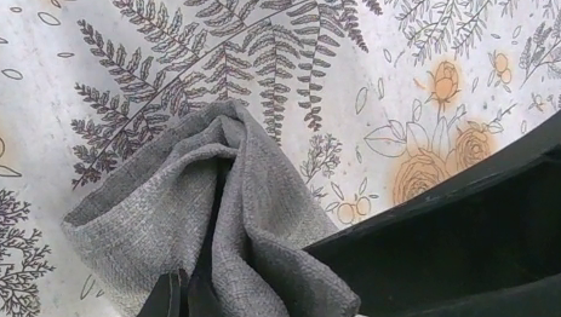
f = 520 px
Q: Where along the depth axis is the surface at (x=161, y=205), counting from the camera? No need to be exact.
A: Around 6 inches.
Q: What's the depth of the surface at (x=211, y=311) in this frame? No need to be exact.
A: Around 4 inches.
Q: The surface at (x=34, y=79) — depth? No need to be exact.
A: Around 6 inches.
Q: which is deeper the surface at (x=481, y=307) or the surface at (x=93, y=99)
A: The surface at (x=93, y=99).
Q: Depth reading at the surface at (x=138, y=5)? No need to be exact.
A: Around 7 inches.
